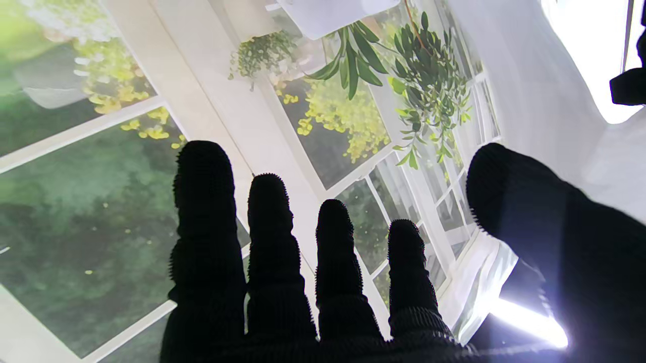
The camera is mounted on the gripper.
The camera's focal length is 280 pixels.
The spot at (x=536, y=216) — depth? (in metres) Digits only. 0.064
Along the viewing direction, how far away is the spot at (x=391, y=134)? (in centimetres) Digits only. 53.3
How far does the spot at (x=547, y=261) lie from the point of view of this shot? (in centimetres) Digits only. 6.0
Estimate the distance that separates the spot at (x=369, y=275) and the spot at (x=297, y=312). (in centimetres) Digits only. 45.9
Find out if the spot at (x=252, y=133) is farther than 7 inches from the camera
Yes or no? Yes.
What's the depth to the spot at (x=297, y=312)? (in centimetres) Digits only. 8.6
